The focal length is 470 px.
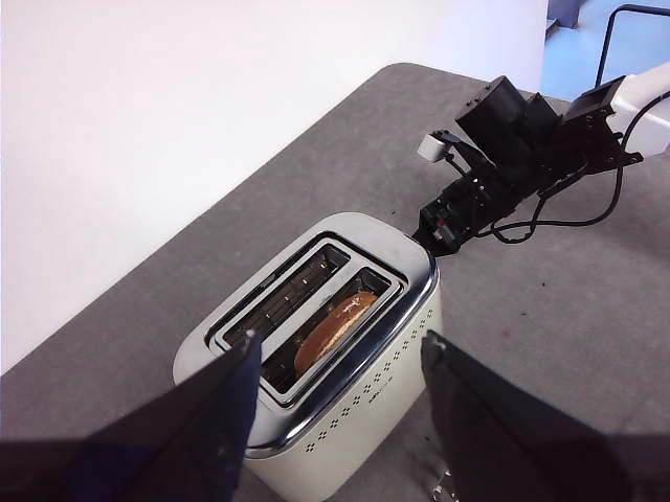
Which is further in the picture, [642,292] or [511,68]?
[511,68]

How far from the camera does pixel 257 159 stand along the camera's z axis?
875 millimetres

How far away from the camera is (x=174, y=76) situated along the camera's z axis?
691 mm

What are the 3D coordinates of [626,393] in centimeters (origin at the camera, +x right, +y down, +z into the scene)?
(30.2, 15.2, 50.9)

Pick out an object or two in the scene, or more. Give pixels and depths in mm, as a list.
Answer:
- toaster (345, 419): 410 mm

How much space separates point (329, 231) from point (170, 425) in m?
0.420

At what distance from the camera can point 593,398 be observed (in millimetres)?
512

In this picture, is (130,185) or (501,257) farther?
(130,185)

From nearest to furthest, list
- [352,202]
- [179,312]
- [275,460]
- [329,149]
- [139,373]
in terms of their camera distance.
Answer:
[275,460] → [139,373] → [179,312] → [352,202] → [329,149]

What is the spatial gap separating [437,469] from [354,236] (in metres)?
0.257

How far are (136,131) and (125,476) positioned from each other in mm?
703

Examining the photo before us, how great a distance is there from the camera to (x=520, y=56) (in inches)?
59.24

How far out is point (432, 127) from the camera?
0.869m

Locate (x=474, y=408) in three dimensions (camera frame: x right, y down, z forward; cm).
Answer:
(2.6, 3.1, 9.4)

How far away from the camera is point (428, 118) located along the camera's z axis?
0.888 metres

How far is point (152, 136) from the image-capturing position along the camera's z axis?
0.705 m

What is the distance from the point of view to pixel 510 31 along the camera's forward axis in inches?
54.66

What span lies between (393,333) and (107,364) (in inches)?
17.97
